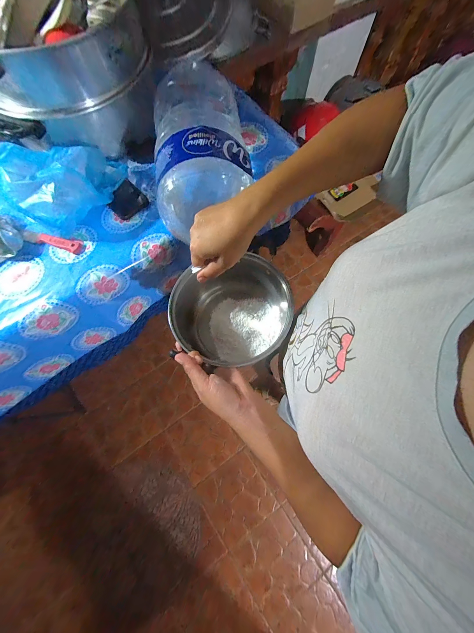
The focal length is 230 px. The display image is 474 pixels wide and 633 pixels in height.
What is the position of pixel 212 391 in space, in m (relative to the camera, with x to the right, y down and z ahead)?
(-0.031, 0.096, 0.297)

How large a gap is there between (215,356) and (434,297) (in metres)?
0.374

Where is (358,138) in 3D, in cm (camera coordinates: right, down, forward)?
(13.6, -19.9, 26.2)

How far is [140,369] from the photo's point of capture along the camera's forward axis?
1272mm

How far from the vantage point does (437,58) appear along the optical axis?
1.366 m

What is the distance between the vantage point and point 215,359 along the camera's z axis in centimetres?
47.3

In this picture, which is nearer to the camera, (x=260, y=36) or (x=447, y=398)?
(x=447, y=398)

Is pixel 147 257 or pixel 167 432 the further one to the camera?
pixel 167 432

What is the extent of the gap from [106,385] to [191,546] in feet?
2.729

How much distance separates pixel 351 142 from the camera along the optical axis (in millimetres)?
260

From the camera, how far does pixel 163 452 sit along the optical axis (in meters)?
1.149

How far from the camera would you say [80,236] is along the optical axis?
0.496 meters

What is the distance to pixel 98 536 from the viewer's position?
3.460ft

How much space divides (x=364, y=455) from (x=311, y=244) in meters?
1.435

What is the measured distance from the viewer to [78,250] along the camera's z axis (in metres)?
0.486

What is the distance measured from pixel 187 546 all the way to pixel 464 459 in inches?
54.36

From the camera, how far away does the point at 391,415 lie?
0.174 m

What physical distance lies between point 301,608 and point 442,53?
9.480 ft

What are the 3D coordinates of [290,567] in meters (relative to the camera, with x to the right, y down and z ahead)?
(0.238, 1.117, 1.042)

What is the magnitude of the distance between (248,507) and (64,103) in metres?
1.534

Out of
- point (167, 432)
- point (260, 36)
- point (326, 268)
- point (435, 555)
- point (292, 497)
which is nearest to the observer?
point (435, 555)

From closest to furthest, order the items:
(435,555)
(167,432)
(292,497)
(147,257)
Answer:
1. (435,555)
2. (292,497)
3. (147,257)
4. (167,432)

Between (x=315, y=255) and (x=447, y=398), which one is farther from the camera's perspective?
(x=315, y=255)
